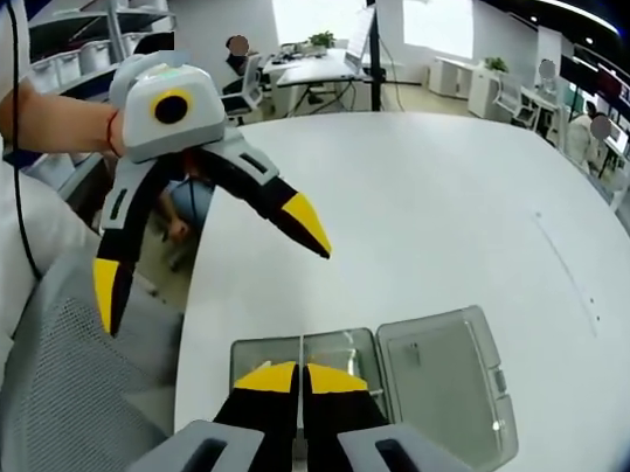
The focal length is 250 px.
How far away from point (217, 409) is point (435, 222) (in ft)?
1.14

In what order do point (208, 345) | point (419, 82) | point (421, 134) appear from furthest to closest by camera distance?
1. point (419, 82)
2. point (421, 134)
3. point (208, 345)

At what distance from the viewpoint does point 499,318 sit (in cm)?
21.3

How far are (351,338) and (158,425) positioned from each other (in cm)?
22.0

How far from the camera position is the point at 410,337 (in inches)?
7.45

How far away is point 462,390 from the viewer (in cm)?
15.2

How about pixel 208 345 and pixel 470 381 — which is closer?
pixel 470 381

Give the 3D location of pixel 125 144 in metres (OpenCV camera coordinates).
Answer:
(-0.128, -0.067, 0.125)

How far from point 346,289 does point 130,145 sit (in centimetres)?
24.1

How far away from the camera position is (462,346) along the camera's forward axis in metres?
0.18

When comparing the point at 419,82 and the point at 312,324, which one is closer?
the point at 312,324

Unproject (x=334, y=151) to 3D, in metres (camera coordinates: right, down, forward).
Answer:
(0.041, -0.171, 0.478)

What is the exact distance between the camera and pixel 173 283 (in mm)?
1213

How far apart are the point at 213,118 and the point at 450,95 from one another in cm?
486.5

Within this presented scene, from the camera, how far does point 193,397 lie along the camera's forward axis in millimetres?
180

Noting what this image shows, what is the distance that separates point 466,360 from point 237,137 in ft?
0.90

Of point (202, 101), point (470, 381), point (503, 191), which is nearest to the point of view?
point (202, 101)

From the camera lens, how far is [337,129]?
1.844 ft

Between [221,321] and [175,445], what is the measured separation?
0.21 metres

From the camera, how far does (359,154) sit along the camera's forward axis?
462mm

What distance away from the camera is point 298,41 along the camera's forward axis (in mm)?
3231

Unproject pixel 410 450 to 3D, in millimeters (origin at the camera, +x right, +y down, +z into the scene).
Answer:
(26, 53, 41)

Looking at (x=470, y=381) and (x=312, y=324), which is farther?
(x=312, y=324)
